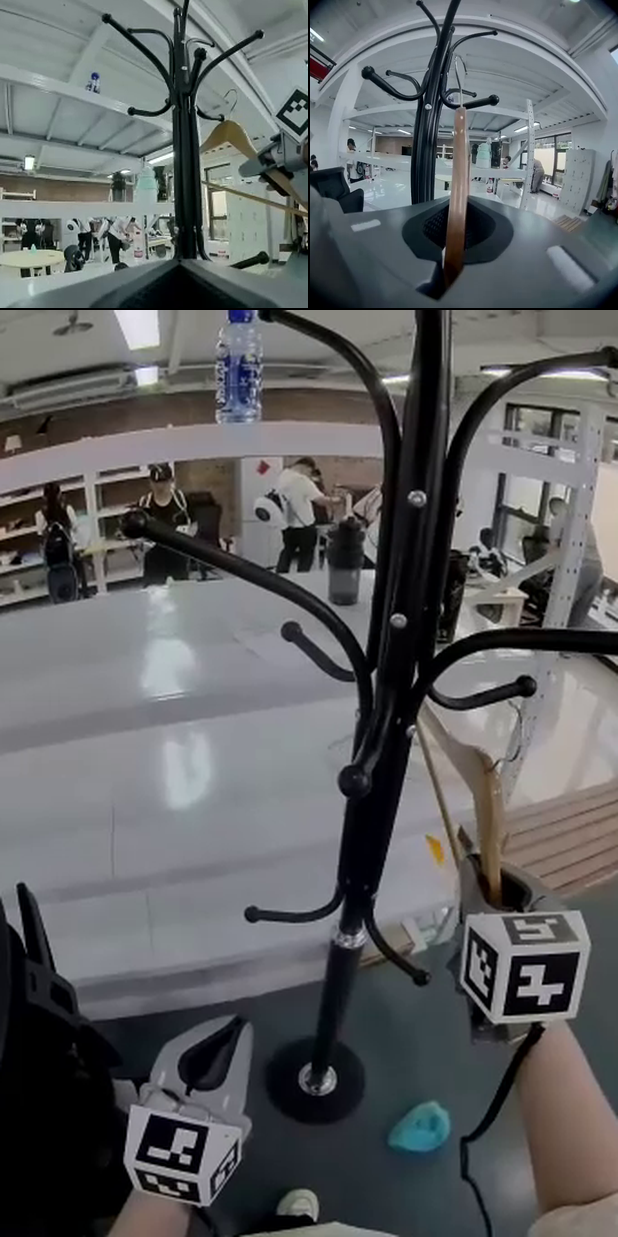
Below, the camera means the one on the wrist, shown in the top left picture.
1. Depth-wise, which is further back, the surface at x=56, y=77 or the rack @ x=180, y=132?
The surface at x=56, y=77.
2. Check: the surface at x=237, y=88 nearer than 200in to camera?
Yes.
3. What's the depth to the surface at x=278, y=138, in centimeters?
22.3cm.
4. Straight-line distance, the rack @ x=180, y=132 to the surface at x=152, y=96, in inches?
82.3in.
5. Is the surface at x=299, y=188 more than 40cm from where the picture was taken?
No.
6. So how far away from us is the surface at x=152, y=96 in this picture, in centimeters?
228.7cm.
